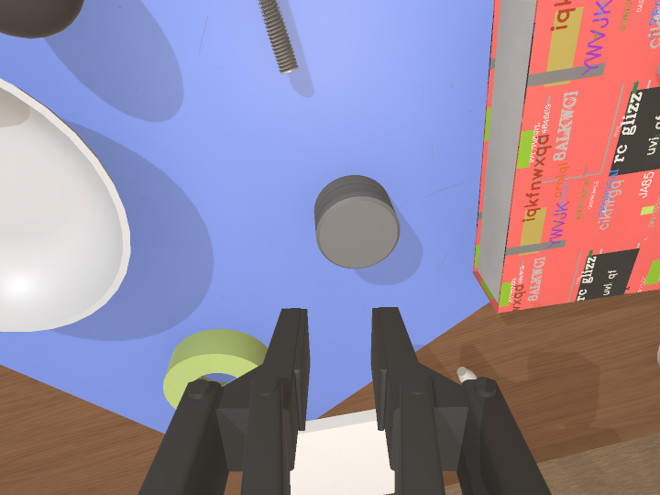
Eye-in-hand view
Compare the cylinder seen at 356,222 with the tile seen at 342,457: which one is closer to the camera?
The cylinder.

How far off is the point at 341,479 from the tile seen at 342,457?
32 millimetres.

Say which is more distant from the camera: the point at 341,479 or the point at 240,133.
The point at 341,479.

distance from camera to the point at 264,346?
249 millimetres.

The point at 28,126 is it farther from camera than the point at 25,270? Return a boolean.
False

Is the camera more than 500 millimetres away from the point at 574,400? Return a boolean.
False

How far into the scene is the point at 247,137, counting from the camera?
179 millimetres.

